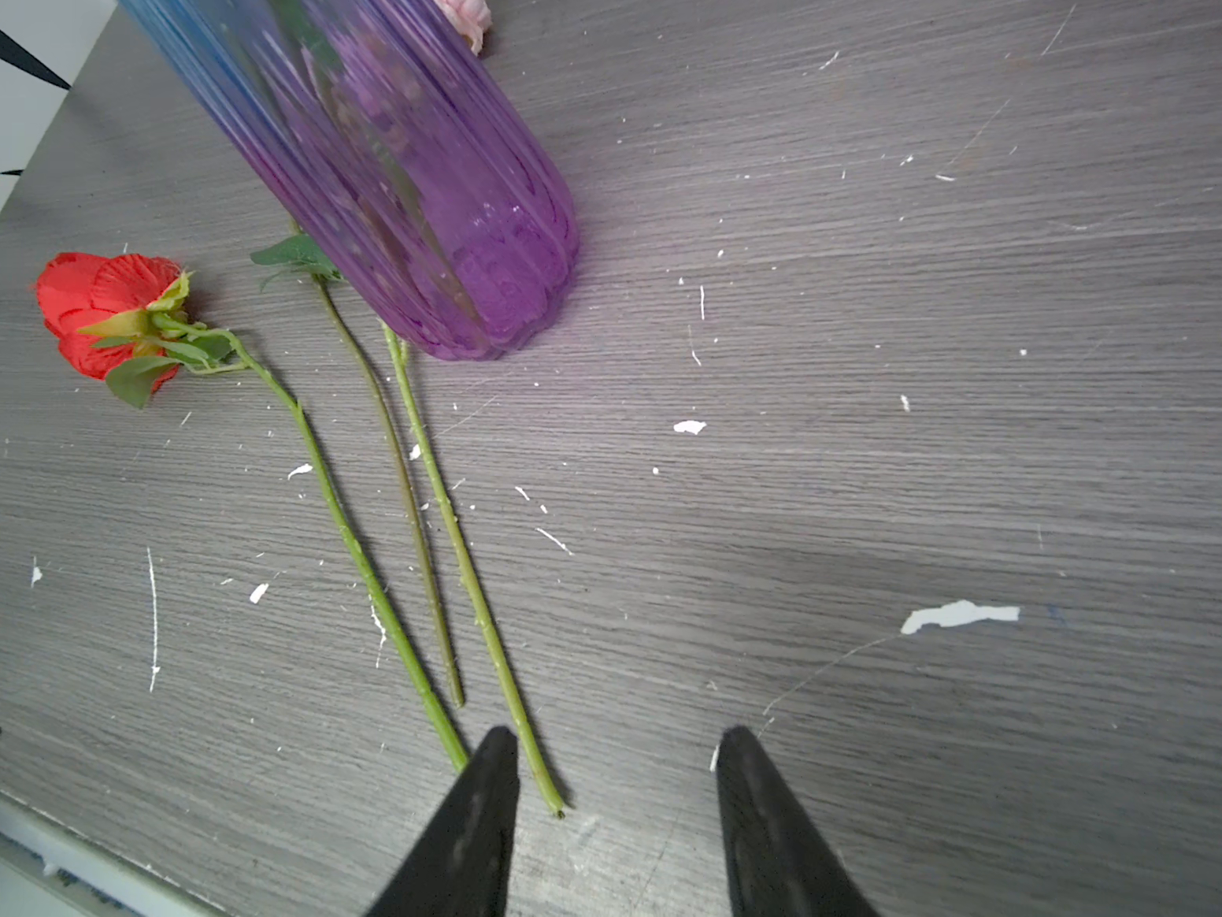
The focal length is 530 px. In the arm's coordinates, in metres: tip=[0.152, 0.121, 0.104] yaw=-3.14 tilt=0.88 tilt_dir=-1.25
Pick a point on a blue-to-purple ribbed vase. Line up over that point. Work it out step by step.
Blue-to-purple ribbed vase: at (405, 159)
Going straight down, the gripper lands at: (719, 704)
Offset right in the picture ≈ -0.082 m
Offset up in the picture ≈ 0.169 m
Picture right, in the arm's axes = (cos(yaw), sin(yaw)) = (cos(-3.14), sin(-3.14)) = (-1.000, -0.002)
Picture up, in the arm's axes = (-sin(yaw), cos(yaw)) = (0.002, -1.000)
Move = offset right × picture right + offset up × picture up = -0.082 × (-1.000, -0.002) + 0.169 × (0.002, -1.000) = (0.082, -0.169) m
New position = tip + move = (0.152, 0.121) + (0.082, -0.169) = (0.234, -0.048) m
Length of the move = √(0.082² + (-0.169)²) = 0.188 m
Lined up already (within 0.02 m)? 0.188 ≥ 0.02, so no
